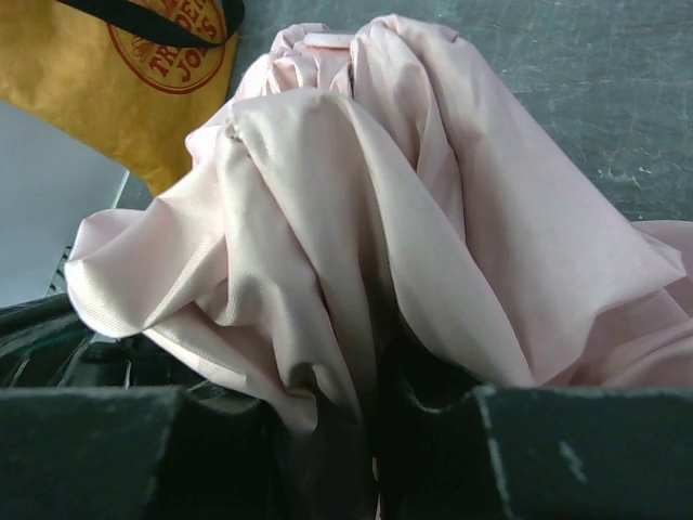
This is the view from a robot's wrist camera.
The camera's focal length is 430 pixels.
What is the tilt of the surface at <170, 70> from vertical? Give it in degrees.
about 4°
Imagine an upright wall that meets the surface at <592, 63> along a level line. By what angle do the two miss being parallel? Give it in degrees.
about 90°
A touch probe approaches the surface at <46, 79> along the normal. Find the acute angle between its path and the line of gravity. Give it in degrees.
about 61°
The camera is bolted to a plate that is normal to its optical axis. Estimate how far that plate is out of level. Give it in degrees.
about 26°
